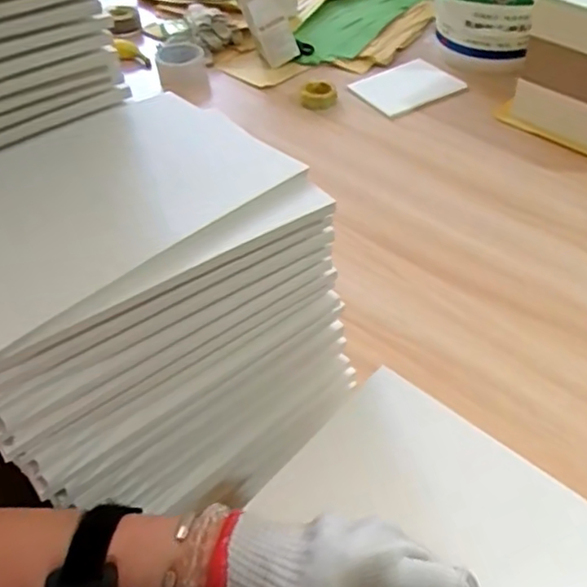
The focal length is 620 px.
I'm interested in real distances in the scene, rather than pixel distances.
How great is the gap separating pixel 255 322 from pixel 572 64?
765mm

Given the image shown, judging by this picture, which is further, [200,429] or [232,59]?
[232,59]

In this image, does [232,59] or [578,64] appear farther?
[232,59]

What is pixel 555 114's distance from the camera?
986mm

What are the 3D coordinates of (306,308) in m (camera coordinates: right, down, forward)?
(0.011, 0.012, 0.506)

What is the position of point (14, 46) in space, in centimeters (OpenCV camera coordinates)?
(-22.3, -19.9, 51.6)

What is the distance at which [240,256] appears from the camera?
16.87 inches

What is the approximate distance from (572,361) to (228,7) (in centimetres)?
107.3

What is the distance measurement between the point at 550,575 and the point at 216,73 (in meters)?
1.074

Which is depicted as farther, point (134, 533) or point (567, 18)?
point (567, 18)

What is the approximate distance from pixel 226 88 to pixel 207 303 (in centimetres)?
83.6

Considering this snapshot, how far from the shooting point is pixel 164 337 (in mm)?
432

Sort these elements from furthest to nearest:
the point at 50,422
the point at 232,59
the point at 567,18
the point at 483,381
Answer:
the point at 232,59
the point at 567,18
the point at 483,381
the point at 50,422

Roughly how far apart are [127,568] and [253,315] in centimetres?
19.4

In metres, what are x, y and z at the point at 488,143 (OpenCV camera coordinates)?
(0.339, -0.261, 1.045)

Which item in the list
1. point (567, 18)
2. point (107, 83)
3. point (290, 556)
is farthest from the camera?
point (567, 18)

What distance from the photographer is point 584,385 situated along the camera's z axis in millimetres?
691

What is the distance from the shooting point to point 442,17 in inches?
46.50

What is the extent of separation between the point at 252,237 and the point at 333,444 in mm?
158

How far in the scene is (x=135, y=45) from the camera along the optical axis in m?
1.276

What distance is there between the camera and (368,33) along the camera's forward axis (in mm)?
1267

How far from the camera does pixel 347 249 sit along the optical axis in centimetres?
84.8

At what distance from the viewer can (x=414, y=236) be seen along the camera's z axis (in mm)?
899
